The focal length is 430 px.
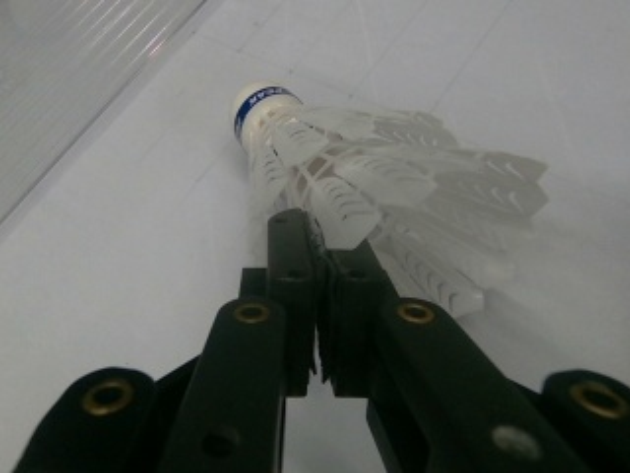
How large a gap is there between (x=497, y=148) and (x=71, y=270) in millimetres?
160

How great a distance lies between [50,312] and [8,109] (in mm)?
118

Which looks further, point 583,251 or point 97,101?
point 97,101

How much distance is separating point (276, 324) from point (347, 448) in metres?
0.066

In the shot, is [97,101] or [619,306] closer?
[619,306]

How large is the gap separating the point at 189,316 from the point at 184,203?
45 millimetres

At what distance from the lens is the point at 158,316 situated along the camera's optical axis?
0.468 ft

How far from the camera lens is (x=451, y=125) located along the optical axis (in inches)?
6.17

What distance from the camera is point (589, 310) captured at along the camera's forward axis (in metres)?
0.125

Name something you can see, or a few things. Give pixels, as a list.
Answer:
- feather [343,217]

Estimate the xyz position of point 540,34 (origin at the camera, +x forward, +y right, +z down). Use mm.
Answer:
(167, 83, -75)

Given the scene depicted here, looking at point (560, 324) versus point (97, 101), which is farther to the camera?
point (97, 101)

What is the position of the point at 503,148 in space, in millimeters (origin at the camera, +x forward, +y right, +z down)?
(149, 62, -29)

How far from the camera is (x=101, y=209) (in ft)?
0.544

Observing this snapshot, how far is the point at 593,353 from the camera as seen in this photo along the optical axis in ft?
0.393

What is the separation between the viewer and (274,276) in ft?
0.266

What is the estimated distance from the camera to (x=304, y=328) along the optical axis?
8.2 cm

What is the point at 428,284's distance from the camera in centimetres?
12.0
